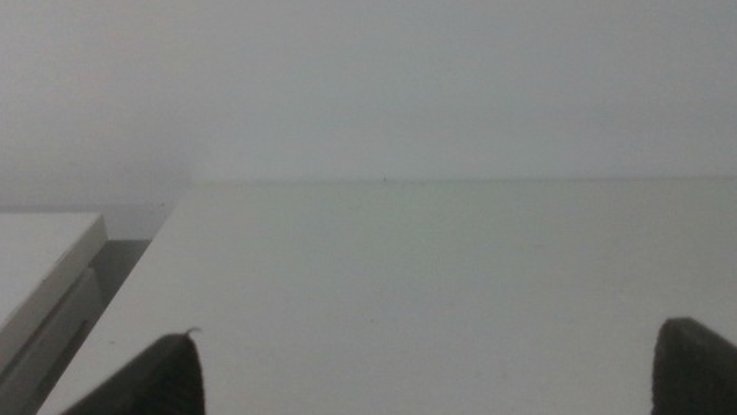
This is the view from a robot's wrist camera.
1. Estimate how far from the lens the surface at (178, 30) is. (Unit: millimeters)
Roughly 602 millimeters from the viewpoint.
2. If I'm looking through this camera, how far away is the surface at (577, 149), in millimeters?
Approximately 622 millimeters.
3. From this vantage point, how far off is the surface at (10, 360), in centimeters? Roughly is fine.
The camera is 48 centimeters from the surface at (10, 360).
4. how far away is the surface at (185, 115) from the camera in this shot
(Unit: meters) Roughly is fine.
It's 0.64 meters away.
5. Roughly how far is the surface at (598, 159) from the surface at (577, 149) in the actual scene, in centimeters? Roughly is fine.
About 2 centimeters apart.
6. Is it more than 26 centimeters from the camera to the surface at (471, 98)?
Yes
